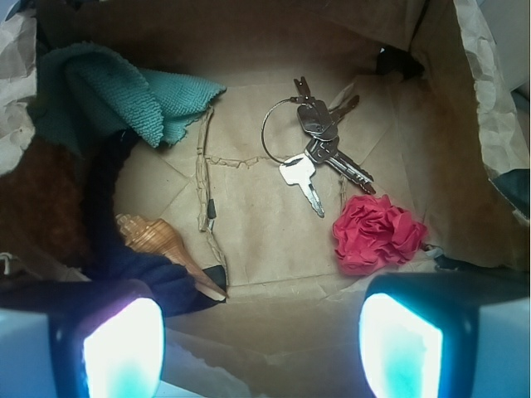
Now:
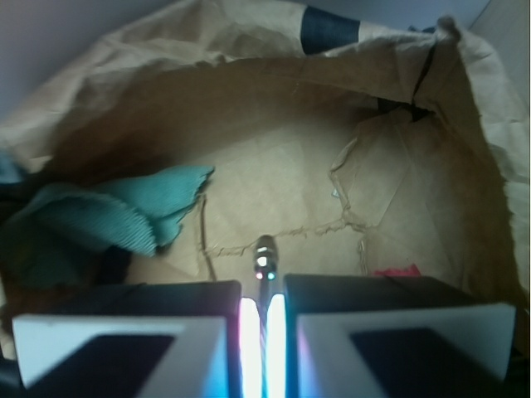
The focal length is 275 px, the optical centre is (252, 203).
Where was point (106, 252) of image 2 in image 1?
[110, 137]
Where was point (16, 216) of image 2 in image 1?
[51, 55]
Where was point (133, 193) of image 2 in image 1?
[154, 83]
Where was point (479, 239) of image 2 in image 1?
[442, 186]
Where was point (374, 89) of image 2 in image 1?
[381, 32]
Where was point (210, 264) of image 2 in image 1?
[207, 169]
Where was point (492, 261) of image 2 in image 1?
[452, 203]
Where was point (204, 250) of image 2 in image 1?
[204, 156]
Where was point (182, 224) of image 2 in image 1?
[187, 130]
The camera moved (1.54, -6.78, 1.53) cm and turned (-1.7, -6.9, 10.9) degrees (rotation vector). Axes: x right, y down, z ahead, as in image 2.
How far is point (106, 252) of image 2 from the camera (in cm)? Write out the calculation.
In image 1: (110, 137)
Lens distortion: small
With the camera's turn undone = (110, 137) rotated by (1.7, 6.9, -10.9) degrees = (139, 156)
Disparity in y = 156 - 252 = -96 px
Pixels from centre = 156 - 203 = -47 px
Depth = (focal length * move down - pixels from centre * move ahead) / disparity = (275 * (-6.78) - (-47) * 1.53) / (-96) = (-1864.5 - (-71.91)) / (-96) = -1792.59 / (-96) = 18.7 cm
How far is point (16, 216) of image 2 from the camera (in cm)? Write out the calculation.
In image 1: (51, 55)
Lens distortion: too large to triangulate
Estimated depth: about 12.6 cm
